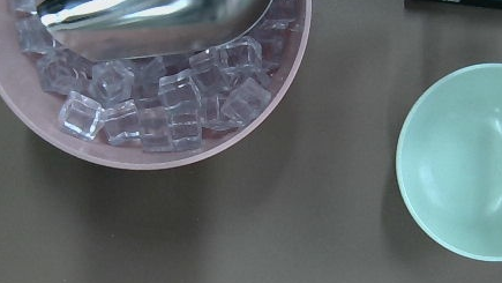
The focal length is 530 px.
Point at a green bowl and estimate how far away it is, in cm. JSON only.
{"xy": [494, 149], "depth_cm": 41.3}
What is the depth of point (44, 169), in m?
0.406
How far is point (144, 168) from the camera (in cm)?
32.0
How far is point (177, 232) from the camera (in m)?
0.409
